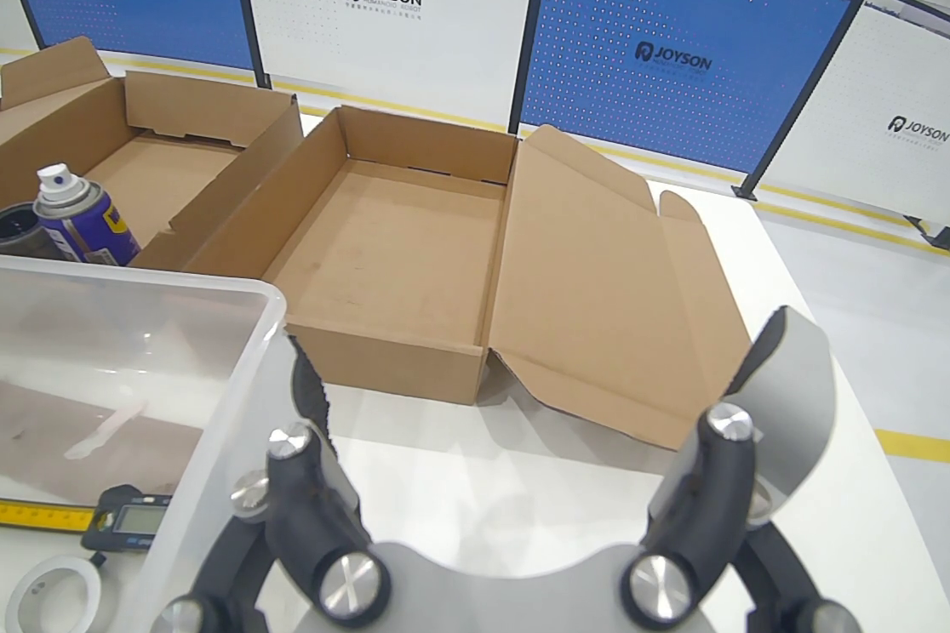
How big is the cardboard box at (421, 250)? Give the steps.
Physical size ≈ 48.2 cm
Edge pixels: (231, 214), (737, 311)
Size in the image = √((737 − 231)² + (311 − 214)²) = 515 px
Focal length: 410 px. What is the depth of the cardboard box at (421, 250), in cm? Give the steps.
Depth = focal length × physical size ÷ size in the image = 410 × 48.2 ÷ 515 = 38.4 cm
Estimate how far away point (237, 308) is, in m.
0.234
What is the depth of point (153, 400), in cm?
26.9
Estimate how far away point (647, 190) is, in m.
0.533
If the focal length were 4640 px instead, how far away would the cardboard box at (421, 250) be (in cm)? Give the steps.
Depth = focal length × physical size ÷ size in the image = 4640 × 48.2 ÷ 515 = 434.3 cm
